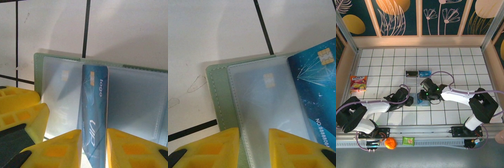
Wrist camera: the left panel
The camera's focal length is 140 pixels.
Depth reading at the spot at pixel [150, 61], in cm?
11.2
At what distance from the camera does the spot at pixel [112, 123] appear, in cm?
12.8
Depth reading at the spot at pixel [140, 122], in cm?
11.2
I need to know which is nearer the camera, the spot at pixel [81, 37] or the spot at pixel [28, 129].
spot at pixel [28, 129]
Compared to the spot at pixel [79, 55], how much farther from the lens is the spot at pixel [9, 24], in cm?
4.3
